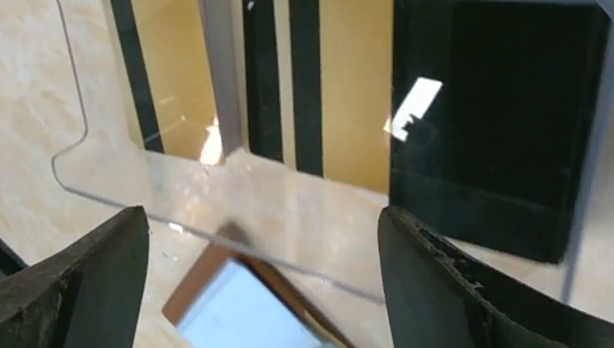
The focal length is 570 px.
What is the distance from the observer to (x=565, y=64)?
15.2 cm

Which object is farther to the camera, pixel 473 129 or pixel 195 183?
pixel 195 183

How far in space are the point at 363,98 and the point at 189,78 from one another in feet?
0.234

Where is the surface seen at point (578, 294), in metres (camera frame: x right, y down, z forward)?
(0.095, 0.042, 0.208)

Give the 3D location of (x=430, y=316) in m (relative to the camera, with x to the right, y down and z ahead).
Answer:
(0.022, 0.026, 0.106)

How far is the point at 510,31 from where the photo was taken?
155 mm

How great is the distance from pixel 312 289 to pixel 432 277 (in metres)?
0.179

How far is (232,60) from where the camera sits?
0.747 feet

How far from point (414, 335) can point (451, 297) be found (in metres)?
0.026

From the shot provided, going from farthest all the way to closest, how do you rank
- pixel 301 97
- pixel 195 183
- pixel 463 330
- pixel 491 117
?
pixel 195 183, pixel 301 97, pixel 491 117, pixel 463 330

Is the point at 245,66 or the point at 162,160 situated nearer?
the point at 245,66

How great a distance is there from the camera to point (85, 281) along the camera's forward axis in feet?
0.319

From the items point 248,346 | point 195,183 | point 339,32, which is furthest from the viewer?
point 248,346

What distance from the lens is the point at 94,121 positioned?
1.024 ft

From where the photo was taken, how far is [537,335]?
0.074 metres

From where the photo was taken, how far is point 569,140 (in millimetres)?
161

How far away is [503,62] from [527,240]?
0.188 ft

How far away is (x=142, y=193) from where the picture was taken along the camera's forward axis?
320 millimetres

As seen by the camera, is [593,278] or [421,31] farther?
[593,278]

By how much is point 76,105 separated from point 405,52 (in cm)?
21.3

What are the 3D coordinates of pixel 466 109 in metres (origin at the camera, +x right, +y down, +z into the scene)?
(0.047, -0.020, 0.172)

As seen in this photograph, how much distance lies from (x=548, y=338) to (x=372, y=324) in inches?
7.88

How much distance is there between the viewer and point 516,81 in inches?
6.34
